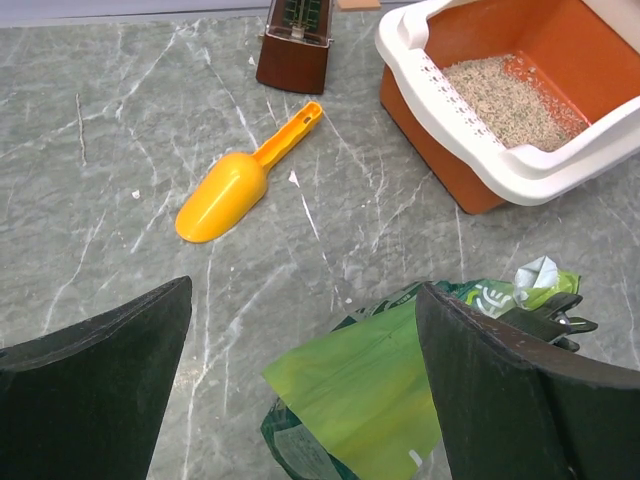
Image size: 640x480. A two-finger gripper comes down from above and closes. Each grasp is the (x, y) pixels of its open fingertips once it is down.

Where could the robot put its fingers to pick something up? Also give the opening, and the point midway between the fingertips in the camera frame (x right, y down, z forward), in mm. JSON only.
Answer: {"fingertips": [[208, 169], [275, 177]], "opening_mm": 76, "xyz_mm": [-88, -79, 450]}

